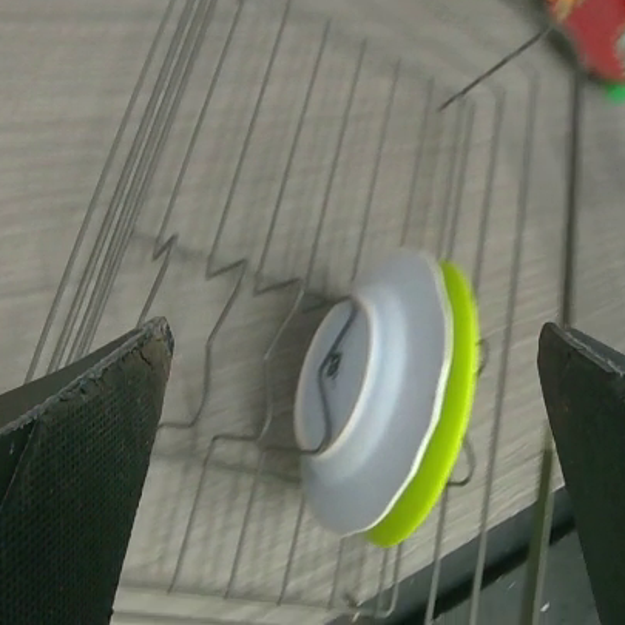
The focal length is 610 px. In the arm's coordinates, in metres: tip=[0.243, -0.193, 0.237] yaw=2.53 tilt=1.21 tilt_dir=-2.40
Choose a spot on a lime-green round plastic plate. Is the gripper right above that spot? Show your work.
Lime-green round plastic plate: pixel (412, 508)
Spot straight below the gripper: (165, 387)
Offset right in the picture ~ 0.083 m
Offset up in the picture ~ -0.058 m
Picture right, in the arm's axes = (cos(yaw), sin(yaw)) = (cos(2.53), sin(2.53)) = (-0.819, 0.574)
Picture up, in the arm's axes = (-sin(yaw), cos(yaw)) = (-0.574, -0.819)
Move = offset right * picture right + offset up * picture up = 0.083 * (-0.819, 0.574) + (-0.058) * (-0.574, -0.819) = (-0.035, 0.095) m
Target = tip + move = (0.243, -0.193) + (-0.035, 0.095) = (0.208, -0.098) m
Distance to move = sqrt((-0.035)**2 + 0.095**2) = 0.101 m
Lined up (within 0.02 m)? 0.101 >= 0.02, so no
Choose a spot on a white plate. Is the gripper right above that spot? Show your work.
White plate: pixel (385, 389)
Spot straight below the gripper: (165, 387)
Offset right in the picture ~ 0.071 m
Offset up in the picture ~ -0.007 m
Picture right, in the arm's axes = (cos(yaw), sin(yaw)) = (cos(2.53), sin(2.53)) = (-0.819, 0.574)
Picture up, in the arm's axes = (-sin(yaw), cos(yaw)) = (-0.574, -0.819)
Move = offset right * picture right + offset up * picture up = 0.071 * (-0.819, 0.574) + (-0.007) * (-0.574, -0.819) = (-0.054, 0.046) m
Target = tip + move = (0.243, -0.193) + (-0.054, 0.046) = (0.189, -0.147) m
Distance to move = sqrt((-0.054)**2 + 0.046**2) = 0.071 m
Lined up (within 0.02 m)? 0.071 >= 0.02, so no
